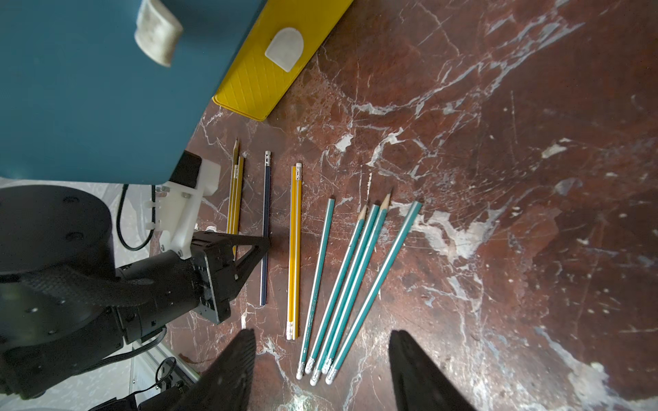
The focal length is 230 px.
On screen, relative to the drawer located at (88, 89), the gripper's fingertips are lower.
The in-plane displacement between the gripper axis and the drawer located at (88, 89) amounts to 10 centimetres to the left and 9 centimetres up.
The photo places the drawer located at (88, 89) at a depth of 10 centimetres.
